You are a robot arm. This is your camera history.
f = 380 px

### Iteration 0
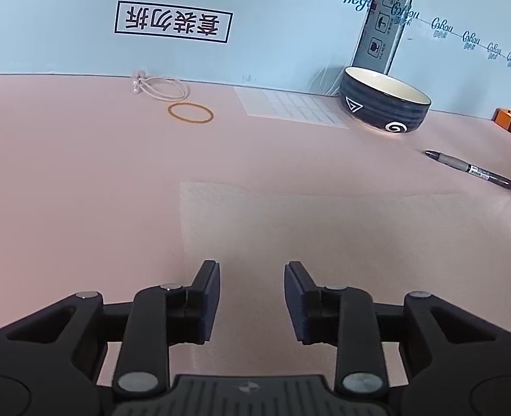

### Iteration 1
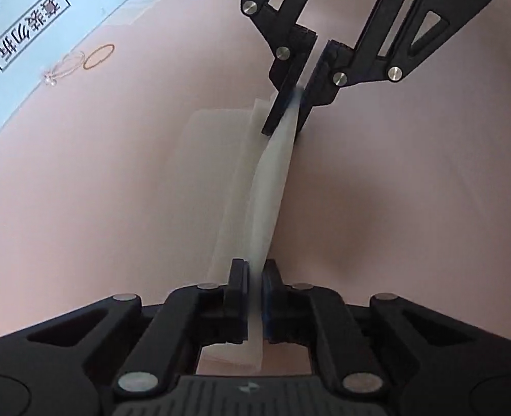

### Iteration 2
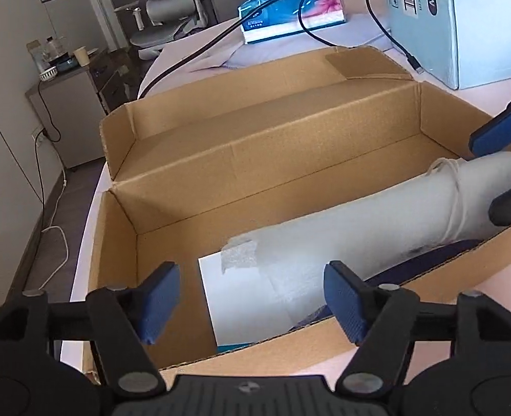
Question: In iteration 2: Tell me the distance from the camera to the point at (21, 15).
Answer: Estimated at 187.6 centimeters.

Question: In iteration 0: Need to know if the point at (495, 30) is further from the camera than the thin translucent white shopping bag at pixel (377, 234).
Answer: yes

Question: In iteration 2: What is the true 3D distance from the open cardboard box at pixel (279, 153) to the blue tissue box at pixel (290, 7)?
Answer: Straight line: 31.1 centimeters.

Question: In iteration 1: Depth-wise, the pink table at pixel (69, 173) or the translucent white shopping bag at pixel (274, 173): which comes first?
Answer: That would be the translucent white shopping bag.

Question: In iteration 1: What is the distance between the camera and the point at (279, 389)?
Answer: Its depth is about 6.0 centimeters.

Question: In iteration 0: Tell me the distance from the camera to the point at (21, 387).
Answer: About 5.3 centimeters.

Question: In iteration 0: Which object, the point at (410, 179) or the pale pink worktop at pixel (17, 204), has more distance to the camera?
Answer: Farther: the point at (410, 179)

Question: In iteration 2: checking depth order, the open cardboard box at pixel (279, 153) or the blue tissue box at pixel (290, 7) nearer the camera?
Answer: the open cardboard box

